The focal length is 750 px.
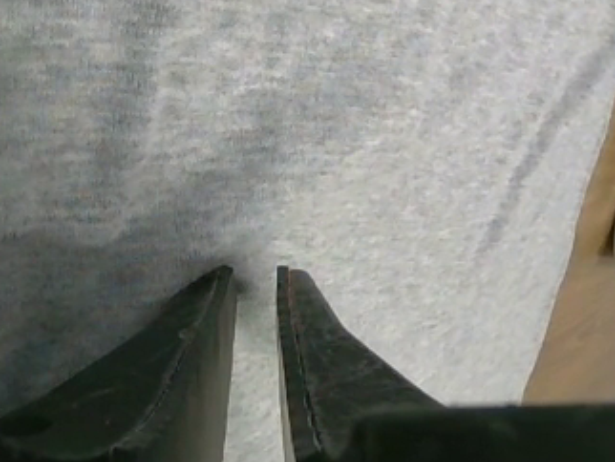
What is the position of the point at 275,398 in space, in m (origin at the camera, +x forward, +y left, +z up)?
(0.187, 0.008, -0.041)

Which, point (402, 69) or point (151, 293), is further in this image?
point (402, 69)

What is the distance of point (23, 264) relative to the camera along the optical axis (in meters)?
0.11

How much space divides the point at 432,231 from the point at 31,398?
5.51 inches

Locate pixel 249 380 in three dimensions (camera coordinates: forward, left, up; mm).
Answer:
(175, 14, -35)

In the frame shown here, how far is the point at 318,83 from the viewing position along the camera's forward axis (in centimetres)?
15.7

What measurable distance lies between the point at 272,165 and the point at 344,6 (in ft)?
0.12

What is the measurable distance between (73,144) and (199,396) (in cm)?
4.3

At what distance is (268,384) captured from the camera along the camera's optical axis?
0.594 ft

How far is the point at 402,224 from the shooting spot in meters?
0.21

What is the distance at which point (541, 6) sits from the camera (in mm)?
243

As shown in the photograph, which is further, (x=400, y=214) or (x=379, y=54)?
(x=400, y=214)

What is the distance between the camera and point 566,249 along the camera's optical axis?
14.70 inches

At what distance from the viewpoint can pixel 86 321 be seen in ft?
0.42

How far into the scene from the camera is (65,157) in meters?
0.11

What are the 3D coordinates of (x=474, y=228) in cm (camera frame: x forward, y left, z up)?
(26.0, -5.7, 0.1)

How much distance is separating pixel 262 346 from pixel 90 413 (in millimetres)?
99

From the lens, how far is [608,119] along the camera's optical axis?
1.162ft

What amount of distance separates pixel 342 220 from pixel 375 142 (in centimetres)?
2.1

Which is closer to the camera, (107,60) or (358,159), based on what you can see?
(107,60)

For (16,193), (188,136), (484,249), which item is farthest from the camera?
(484,249)

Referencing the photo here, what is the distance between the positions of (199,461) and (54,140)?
51 mm

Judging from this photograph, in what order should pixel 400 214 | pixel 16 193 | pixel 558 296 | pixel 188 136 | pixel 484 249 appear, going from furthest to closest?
pixel 558 296 > pixel 484 249 > pixel 400 214 > pixel 188 136 > pixel 16 193
